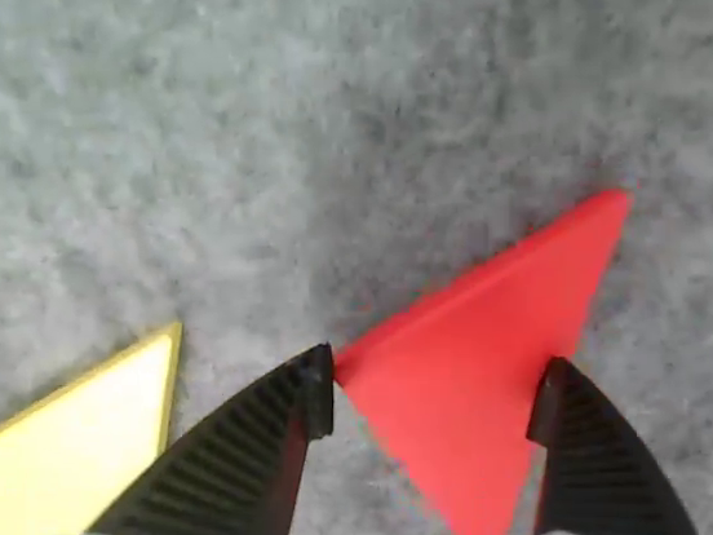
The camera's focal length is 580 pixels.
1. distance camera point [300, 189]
121 millimetres.
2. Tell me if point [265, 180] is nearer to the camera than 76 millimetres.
No.
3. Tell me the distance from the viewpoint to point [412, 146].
118 millimetres.
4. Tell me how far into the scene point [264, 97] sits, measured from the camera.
116 millimetres.
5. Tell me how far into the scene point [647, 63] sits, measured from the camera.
111 millimetres.
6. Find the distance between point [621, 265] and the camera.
124 millimetres.
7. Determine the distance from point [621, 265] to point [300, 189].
70 millimetres.
